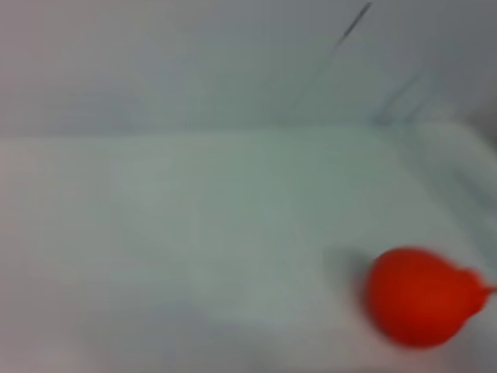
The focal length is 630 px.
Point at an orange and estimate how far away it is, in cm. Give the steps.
Pixel: (422, 297)
Endpoints: (410, 347), (448, 260)
Apparent span = sqrt((448 - 410)^2 + (347 - 260)^2) = 95 px
True span: about 7.6 cm
Depth = focal length * true span / apparent span = 630 * 7.6 / 95 = 50.4 cm
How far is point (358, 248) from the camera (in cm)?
58.4
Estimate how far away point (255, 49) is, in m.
0.535
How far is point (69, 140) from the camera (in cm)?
48.8
